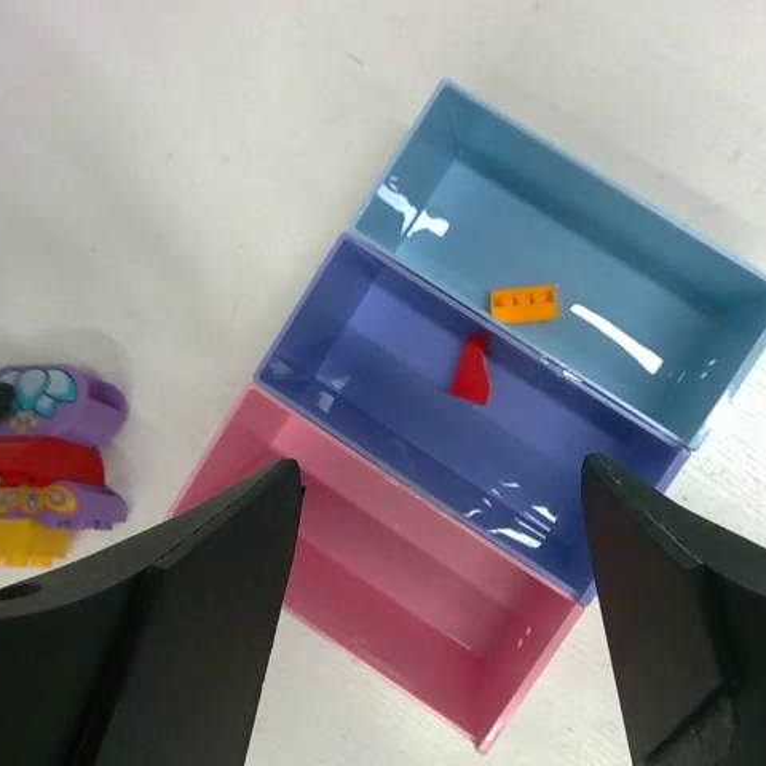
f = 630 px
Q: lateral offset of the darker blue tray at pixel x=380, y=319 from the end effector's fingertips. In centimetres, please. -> 3.7 cm to the left
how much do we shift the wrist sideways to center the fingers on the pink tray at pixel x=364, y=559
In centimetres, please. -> 4.6 cm to the left
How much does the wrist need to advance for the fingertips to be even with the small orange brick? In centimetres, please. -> approximately 14.9 cm
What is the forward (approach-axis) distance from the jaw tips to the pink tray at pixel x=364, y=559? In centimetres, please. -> approximately 6.2 cm
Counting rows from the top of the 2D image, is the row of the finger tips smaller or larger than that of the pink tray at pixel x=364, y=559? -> smaller
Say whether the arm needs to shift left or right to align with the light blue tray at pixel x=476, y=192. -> right
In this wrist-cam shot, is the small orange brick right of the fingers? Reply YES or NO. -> YES
